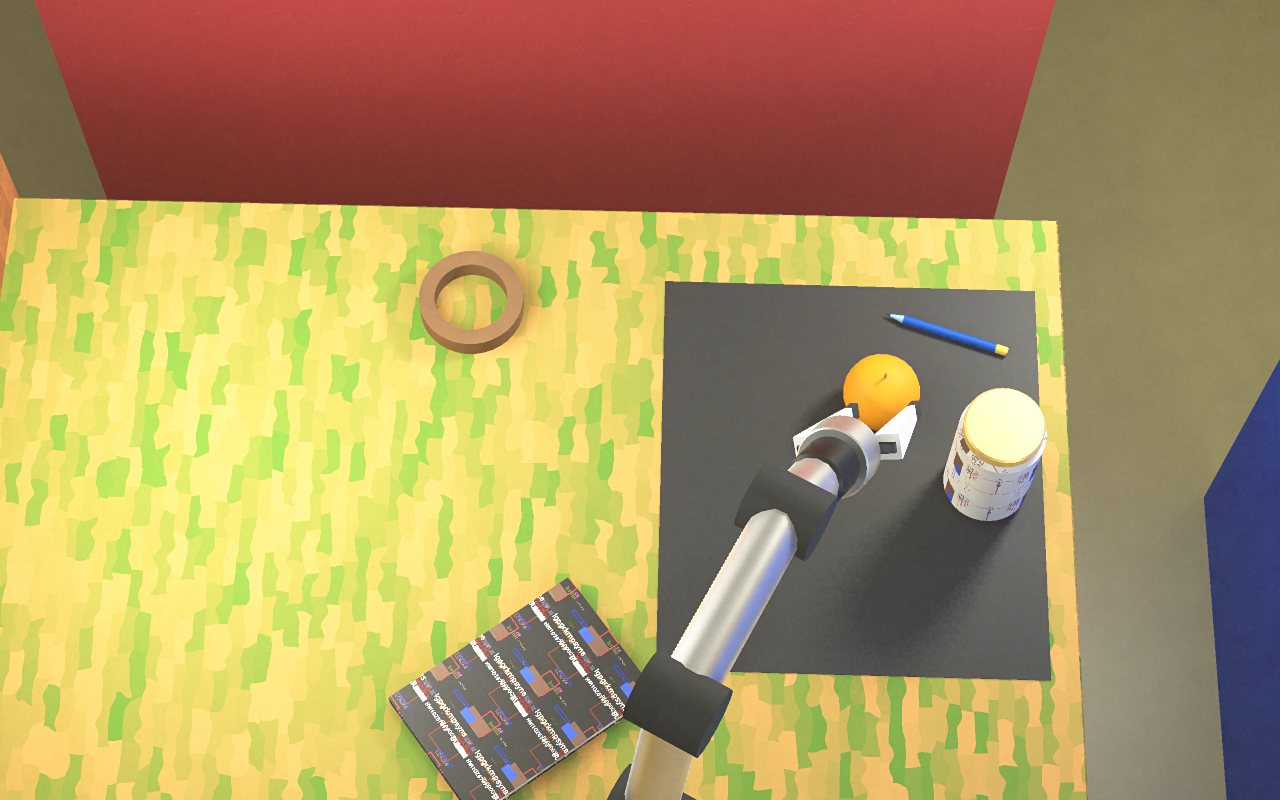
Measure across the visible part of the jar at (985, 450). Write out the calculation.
Real span: about 8.4 cm
Endpoints: (954, 440), (1036, 468)
Apparent span = sqrt((1036 - 954)^2 + (468 - 440)^2) = 87 px
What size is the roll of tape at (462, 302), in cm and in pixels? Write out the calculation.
Real span: about 10.8 cm
Endpoints: (419, 302), (523, 302)
Apparent span = 523 - 419 = 104 px
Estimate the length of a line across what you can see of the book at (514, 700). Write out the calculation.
Real span: about 21.4 cm
Endpoints: (431, 759), (611, 634)
Apparent span = sqrt((611 - 431)^2 + (759 - 634)^2) = 219 px
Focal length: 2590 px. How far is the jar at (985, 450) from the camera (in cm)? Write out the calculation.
Distance = focal length * real span / apparent span = 2590 * 8.4 / 87 = 250.1 cm
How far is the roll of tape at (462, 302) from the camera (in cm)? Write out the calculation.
Distance = focal length * real span / apparent span = 2590 * 10.8 / 104 = 269.0 cm
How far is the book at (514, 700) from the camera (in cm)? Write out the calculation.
Distance = focal length * real span / apparent span = 2590 * 21.4 / 219 = 253.1 cm
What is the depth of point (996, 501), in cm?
256.7
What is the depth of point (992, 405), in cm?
250.9
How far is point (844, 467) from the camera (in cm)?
233.0
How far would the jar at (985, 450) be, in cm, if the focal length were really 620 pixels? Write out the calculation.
Distance = focal length * real span / apparent span = 620 * 8.4 / 87 = 59.9 cm
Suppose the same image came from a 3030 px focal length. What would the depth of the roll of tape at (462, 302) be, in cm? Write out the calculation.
Distance = focal length * real span / apparent span = 3030 * 10.8 / 104 = 314.7 cm
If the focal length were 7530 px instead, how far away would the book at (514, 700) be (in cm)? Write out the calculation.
Distance = focal length * real span / apparent span = 7530 * 21.4 / 219 = 735.8 cm
